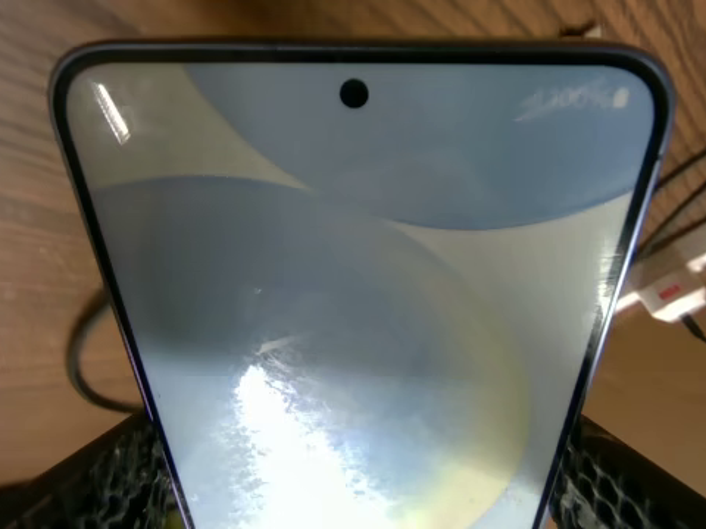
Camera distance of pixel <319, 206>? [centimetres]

6.6

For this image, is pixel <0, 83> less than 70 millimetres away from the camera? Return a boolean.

False

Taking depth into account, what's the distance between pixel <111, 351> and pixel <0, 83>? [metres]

0.148

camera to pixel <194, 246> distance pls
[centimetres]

7.0

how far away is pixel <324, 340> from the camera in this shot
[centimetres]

7.7

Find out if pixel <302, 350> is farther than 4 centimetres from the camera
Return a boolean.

True

